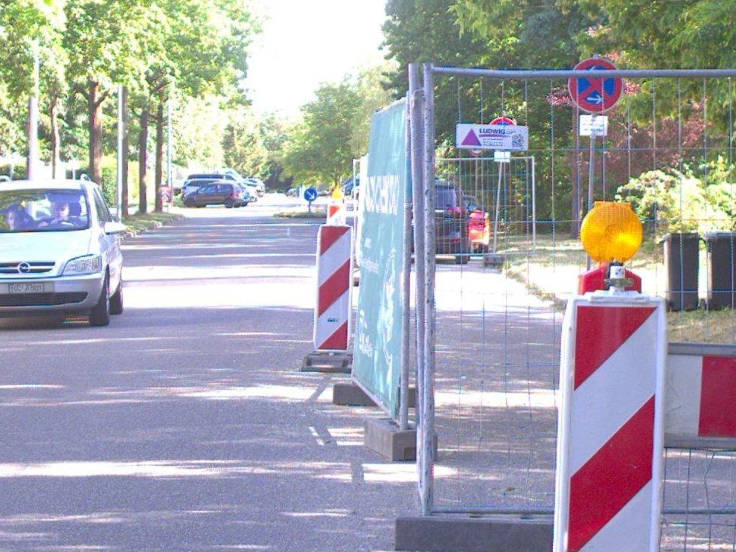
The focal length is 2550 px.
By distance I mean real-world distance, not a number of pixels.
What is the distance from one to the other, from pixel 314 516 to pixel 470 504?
0.90 m

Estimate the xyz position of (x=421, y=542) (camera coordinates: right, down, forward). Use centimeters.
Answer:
(22, 109, 1048)

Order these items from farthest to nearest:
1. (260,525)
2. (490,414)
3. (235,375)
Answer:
(235,375), (490,414), (260,525)

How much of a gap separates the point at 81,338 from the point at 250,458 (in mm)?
11132

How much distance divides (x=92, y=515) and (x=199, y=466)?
77.5 inches

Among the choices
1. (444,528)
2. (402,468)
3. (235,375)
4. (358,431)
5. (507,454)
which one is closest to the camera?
(444,528)

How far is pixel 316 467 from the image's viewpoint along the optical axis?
13598 mm

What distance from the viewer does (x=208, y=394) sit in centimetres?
1824

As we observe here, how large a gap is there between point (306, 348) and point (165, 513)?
1140cm

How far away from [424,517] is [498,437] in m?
4.90

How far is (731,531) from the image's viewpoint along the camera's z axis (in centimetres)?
1154

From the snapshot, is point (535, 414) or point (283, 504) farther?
point (535, 414)

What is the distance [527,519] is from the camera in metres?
10.5

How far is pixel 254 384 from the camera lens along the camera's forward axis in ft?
62.2

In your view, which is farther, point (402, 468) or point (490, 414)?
point (490, 414)

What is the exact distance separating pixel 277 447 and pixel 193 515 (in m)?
2.95

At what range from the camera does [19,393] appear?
1840 cm

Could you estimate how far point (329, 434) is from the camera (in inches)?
606

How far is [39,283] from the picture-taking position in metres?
27.3

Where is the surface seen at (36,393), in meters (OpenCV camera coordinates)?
(-2.39, 0.84, 18.39)

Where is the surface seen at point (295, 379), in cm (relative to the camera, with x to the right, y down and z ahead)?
(-56, 78, 1951)

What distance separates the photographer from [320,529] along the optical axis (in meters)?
11.2

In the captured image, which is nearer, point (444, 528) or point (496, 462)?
point (444, 528)
